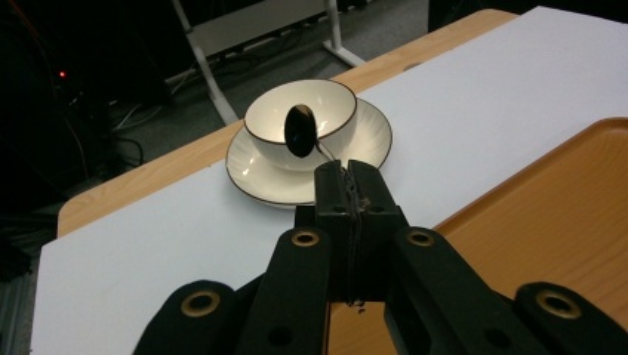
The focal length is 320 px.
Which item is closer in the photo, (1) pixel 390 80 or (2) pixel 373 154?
(2) pixel 373 154

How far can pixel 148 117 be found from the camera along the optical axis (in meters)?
1.786

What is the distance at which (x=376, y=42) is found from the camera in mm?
1909

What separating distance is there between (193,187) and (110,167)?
52.51 inches

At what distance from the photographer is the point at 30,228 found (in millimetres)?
1194

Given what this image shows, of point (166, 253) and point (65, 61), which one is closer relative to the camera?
point (166, 253)

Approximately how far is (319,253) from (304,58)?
2020mm

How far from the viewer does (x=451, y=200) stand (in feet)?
0.994

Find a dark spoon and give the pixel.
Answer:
[301,132]

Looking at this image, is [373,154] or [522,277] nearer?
[522,277]

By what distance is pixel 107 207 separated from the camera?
40.9 centimetres

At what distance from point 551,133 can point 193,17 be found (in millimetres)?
1652

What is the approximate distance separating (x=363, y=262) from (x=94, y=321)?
0.305 meters

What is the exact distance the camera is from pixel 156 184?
16.71 inches

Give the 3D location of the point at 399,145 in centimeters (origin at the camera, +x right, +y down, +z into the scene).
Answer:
(9.7, -3.7, 36.7)

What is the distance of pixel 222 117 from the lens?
162.1 centimetres

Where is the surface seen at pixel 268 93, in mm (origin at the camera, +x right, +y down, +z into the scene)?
(-50, -93, 356)

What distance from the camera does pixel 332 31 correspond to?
71.28 inches
